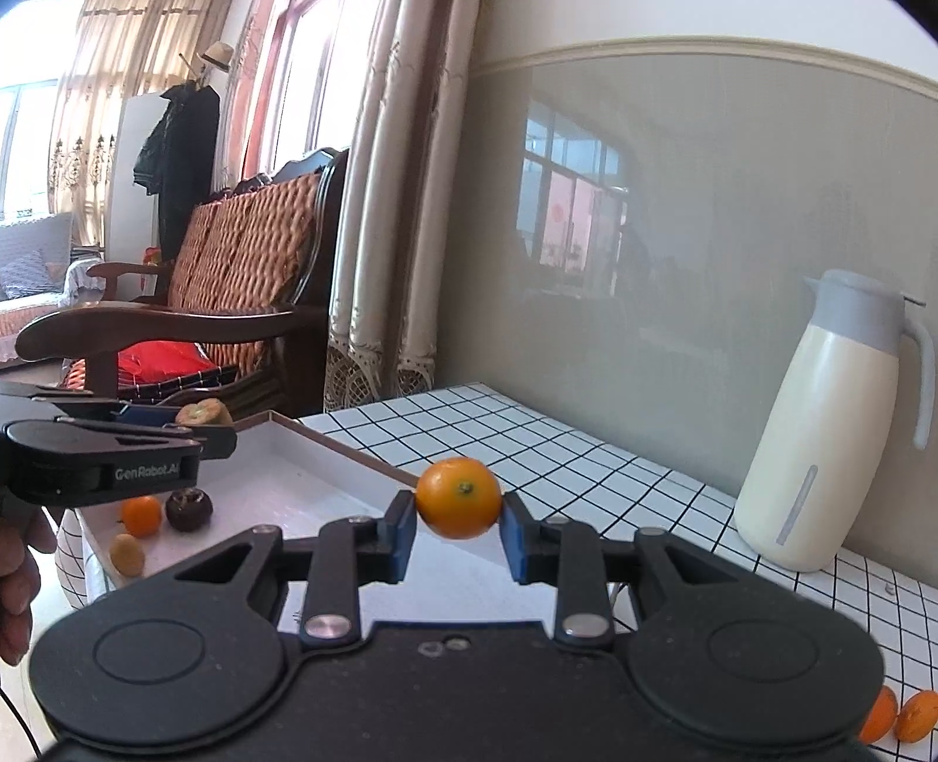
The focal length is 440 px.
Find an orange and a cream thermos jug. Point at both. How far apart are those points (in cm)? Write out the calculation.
Orange: pixel (457, 493), depth ≈ 13.4 cm
Cream thermos jug: pixel (819, 453), depth ≈ 27.4 cm
Offset across the image ≈ 30.6 cm
Depth offset = 27.4 − 13.4 = 14.0 cm
Distance = √(offset across the image² + depth offset²) = √(30.6² + 14.0²) = 33.7 cm
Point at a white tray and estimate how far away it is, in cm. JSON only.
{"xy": [291, 477], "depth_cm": 36.9}
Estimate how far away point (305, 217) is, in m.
0.789
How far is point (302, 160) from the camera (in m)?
0.955
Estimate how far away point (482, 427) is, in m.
0.538
